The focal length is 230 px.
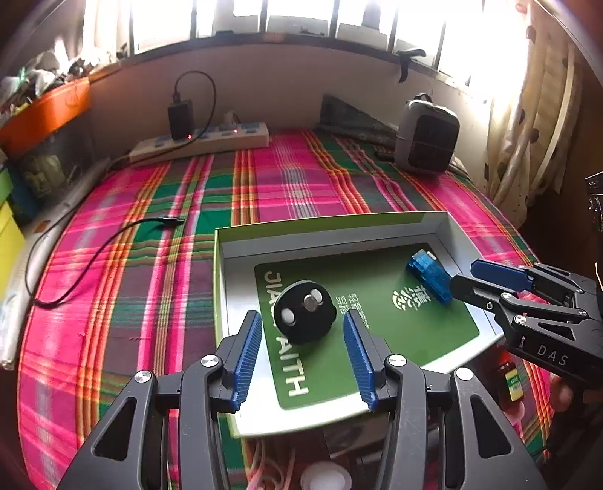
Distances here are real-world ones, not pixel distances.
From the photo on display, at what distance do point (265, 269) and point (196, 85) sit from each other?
1.352 ft

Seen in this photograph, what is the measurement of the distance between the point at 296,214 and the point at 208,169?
0.537ft

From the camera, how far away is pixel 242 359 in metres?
0.080

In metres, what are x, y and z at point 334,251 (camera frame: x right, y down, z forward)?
(0.031, -0.005, 0.213)

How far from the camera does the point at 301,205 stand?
0.259 meters

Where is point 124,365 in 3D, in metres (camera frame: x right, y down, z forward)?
(-0.132, 0.081, 0.122)

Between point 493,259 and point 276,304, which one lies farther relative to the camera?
point 493,259

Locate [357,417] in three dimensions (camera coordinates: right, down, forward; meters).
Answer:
(0.035, 0.099, 0.114)

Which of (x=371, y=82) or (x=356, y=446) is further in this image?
(x=371, y=82)

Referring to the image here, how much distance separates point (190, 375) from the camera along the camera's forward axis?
0.066 meters

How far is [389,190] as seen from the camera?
306 millimetres

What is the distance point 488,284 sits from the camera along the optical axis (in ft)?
0.383

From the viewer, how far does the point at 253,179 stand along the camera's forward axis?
0.287 metres

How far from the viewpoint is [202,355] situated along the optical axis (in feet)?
0.459

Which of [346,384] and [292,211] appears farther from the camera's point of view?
[292,211]

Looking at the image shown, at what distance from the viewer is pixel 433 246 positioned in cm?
23.2

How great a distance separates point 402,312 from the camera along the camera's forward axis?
17.5 cm

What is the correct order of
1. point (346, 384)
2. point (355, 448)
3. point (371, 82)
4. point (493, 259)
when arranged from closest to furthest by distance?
point (355, 448)
point (346, 384)
point (493, 259)
point (371, 82)

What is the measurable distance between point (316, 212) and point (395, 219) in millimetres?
87

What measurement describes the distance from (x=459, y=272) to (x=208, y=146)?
40.5 centimetres

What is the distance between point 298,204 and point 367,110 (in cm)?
35.6

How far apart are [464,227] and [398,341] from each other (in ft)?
0.735

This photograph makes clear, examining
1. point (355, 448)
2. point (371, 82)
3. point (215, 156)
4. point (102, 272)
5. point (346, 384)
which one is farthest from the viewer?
point (371, 82)
